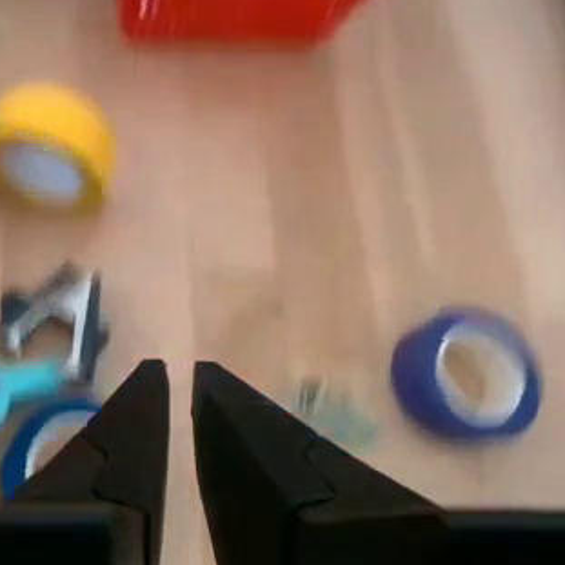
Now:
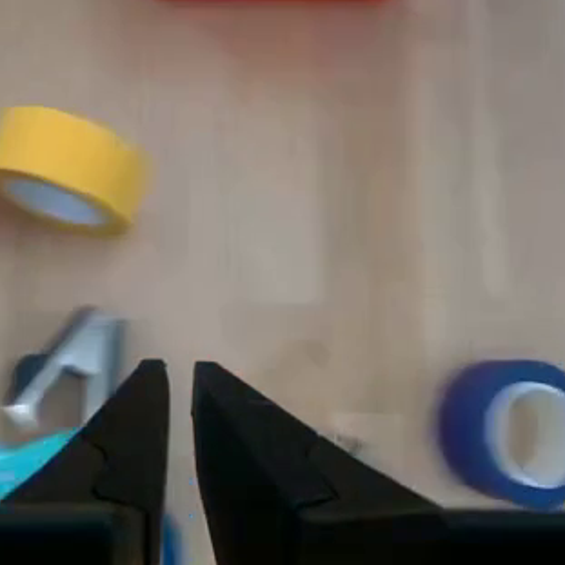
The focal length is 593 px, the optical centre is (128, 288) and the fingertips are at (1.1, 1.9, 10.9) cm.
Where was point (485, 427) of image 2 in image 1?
[436, 372]
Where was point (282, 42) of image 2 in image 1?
[230, 76]
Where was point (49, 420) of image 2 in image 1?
[33, 352]
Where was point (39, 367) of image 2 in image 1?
[25, 311]
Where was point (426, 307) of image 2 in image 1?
[371, 274]
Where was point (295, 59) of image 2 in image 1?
[241, 88]
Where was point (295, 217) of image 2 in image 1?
[248, 201]
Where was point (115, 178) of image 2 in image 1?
[90, 142]
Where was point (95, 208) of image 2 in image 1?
[74, 169]
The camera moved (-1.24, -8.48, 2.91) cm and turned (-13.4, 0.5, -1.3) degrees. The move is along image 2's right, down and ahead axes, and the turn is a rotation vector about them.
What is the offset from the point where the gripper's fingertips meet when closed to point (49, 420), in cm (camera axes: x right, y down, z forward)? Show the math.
Match in image 1: (33, 352)
Lens distortion: small
Corrected for the turn = (33, 352) rotated by (13.4, -0.5, 1.3) degrees = (28, 210)
Parallax in y = 210 - 420 = -210 px
Pixels from centre = 210 - 288 = -78 px
Depth = (focal length × move down - pixels from centre × move ahead) / parallax = (593 × (-8.48) - (-78) × 2.91) / (-210) = (-5028.64 - (-226.98)) / (-210) = -4801.66 / (-210) = 22.9 cm
Right of the camera = (x - centre x) × depth / focal length = (49 - 128) × 22.9 / 593 = -3.1 cm
Down from the camera = (y - centre y) × depth / focal length = (420 - 288) × 22.9 / 593 = 5.1 cm
Offset = (right, down, depth) - fingertips = (-3.1, 5.1, 22.9) - (1.1, 1.9, 10.9) = (-4.2, 3.2, 12.0) cm
Would closing now pinch that exact spot? no
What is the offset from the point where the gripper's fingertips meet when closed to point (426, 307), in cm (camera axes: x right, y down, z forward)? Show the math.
Match in image 1: (371, 274)
Lens distortion: small
Corrected for the turn = (371, 274) rotated by (13.4, -0.5, 1.3) degrees = (375, 138)
Parallax in y = 138 - 307 = -169 px
Pixels from centre = 138 - 288 = -150 px
Depth = (focal length × move down - pixels from centre × move ahead) / parallax = (593 × (-8.48) - (-150) × 2.91) / (-169) = (-5028.64 - (-436.5)) / (-169) = -4592.14 / (-169) = 27.2 cm
Right of the camera = (x - centre x) × depth / focal length = (426 - 128) × 27.2 / 593 = 13.7 cm
Down from the camera = (y - centre y) × depth / focal length = (307 - 288) × 27.2 / 593 = 0.9 cm
Offset = (right, down, depth) - fingertips = (13.7, 0.9, 27.2) - (1.1, 1.9, 10.9) = (12.6, -1.0, 16.3) cm
Would closing now pinch that exact spot? no
